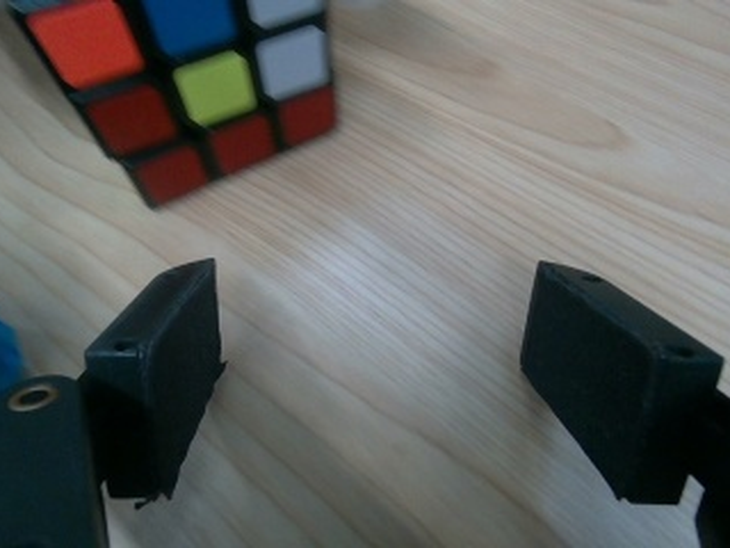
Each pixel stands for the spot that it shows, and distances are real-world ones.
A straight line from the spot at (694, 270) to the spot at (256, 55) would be 11 cm long.
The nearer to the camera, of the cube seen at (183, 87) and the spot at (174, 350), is the spot at (174, 350).
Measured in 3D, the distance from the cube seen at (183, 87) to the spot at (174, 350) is 5 cm.
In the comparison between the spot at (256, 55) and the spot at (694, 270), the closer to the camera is the spot at (256, 55).
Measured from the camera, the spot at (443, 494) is 10 cm away.
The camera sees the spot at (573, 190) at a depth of 13 cm.
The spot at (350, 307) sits 11 cm from the camera.
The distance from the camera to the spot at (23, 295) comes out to 11 cm.
